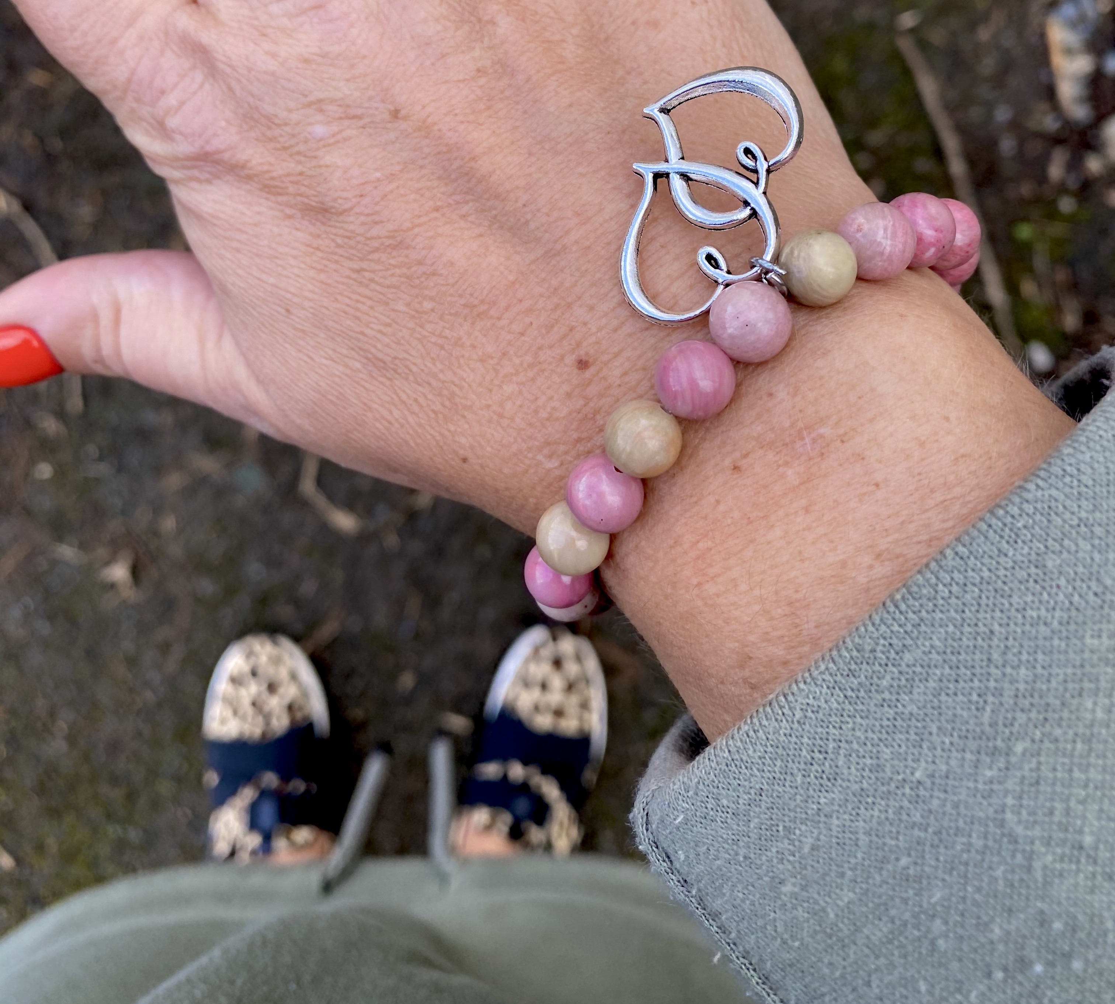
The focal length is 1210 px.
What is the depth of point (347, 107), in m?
0.177
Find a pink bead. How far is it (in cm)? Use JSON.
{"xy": [750, 321], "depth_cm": 14.7}
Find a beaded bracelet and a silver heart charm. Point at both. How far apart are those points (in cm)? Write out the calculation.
Beaded bracelet: pixel (729, 321), depth ≈ 14.7 cm
Silver heart charm: pixel (718, 181), depth ≈ 15.1 cm
Difference in the image plane ≈ 1.8 cm
Depth difference = 15.1 - 14.7 = 0.4 cm
Distance = √(difference in the image plane² + depth difference²) = √(1.8² + 0.4²) = 1.8 cm
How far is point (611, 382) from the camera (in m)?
0.163
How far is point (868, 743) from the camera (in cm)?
13.2
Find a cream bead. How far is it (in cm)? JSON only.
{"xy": [569, 542], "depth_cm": 15.8}
